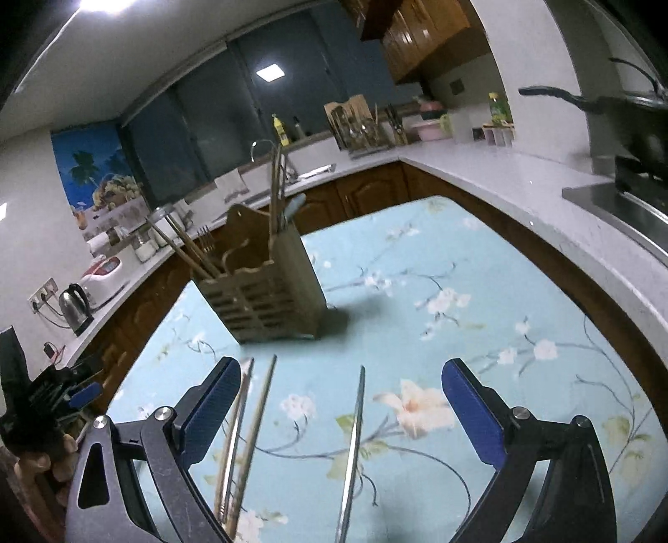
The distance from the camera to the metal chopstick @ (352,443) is 191mm.
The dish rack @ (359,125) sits 1374mm from the camera.
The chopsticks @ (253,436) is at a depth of 223mm.
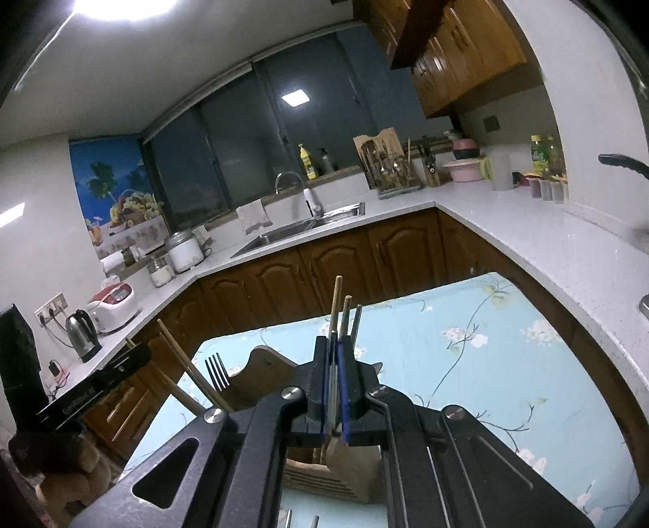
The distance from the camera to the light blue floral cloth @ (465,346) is 340mm.
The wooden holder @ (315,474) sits 156mm from the camera.
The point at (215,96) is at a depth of 1548mm.
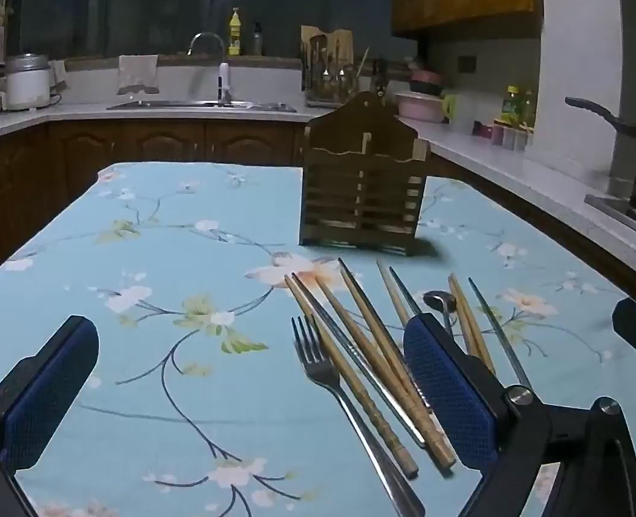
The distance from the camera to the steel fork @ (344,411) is 227mm.
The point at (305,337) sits 291mm from the camera.
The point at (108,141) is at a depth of 1278mm.
